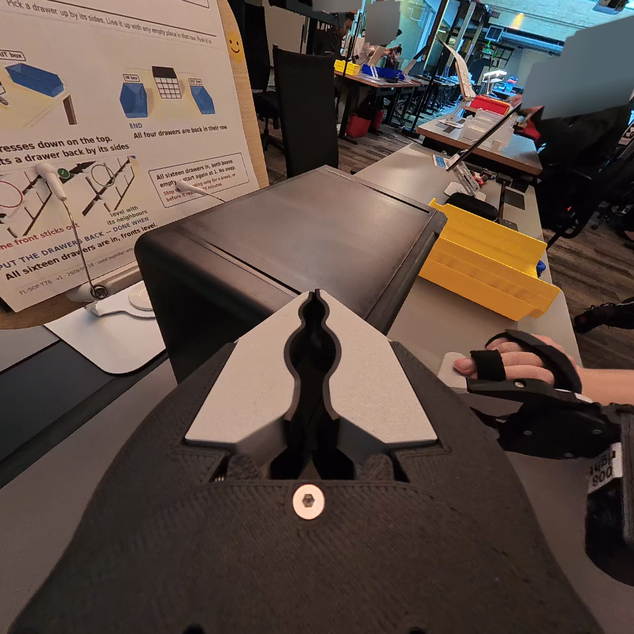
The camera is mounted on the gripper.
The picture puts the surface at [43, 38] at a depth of one hundred seventy-six millimetres.
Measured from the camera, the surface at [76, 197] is two hundred seven millimetres away.
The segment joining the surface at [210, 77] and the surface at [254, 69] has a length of three thousand forty-two millimetres.
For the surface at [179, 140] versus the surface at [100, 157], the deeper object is the surface at [179, 140].
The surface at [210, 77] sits two hundred seventy-seven millimetres from the camera.
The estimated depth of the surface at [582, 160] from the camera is one thousand five hundred thirty-eight millimetres.
